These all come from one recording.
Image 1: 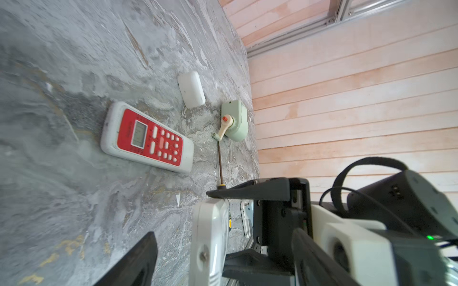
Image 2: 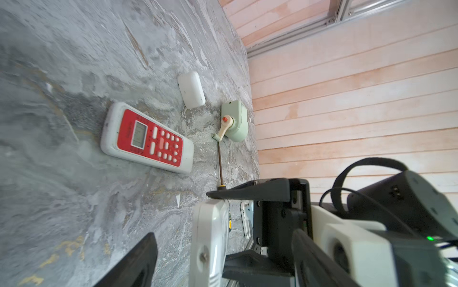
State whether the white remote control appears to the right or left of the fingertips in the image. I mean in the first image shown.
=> left
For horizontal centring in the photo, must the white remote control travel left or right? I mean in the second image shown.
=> right
